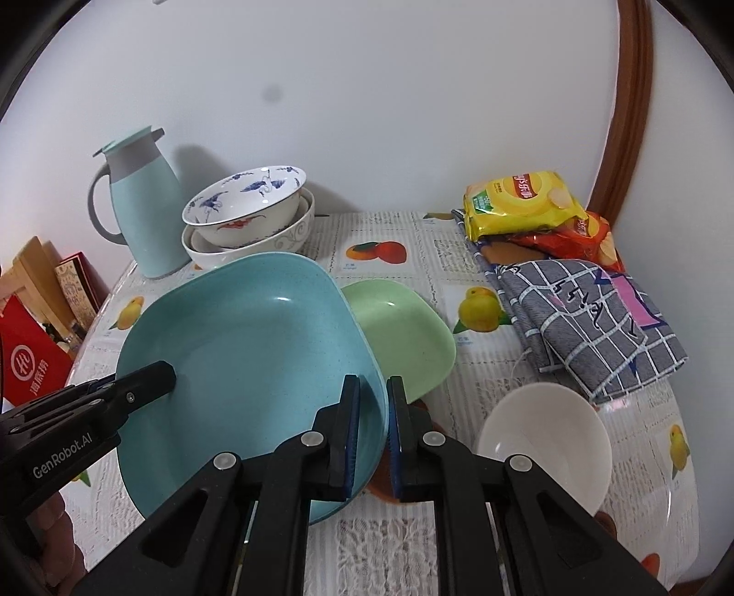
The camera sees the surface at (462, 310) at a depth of 12.3 in.
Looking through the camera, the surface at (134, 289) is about 13.7 in away.
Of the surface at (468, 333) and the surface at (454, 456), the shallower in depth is the surface at (454, 456).
